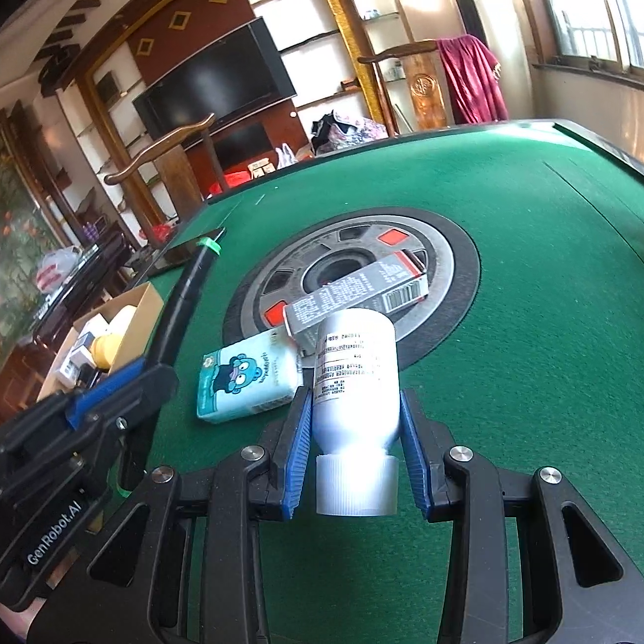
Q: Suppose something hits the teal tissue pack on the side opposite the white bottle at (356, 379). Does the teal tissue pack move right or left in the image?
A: Right.
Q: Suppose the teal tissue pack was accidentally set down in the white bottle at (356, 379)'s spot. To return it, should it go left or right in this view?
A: Left.
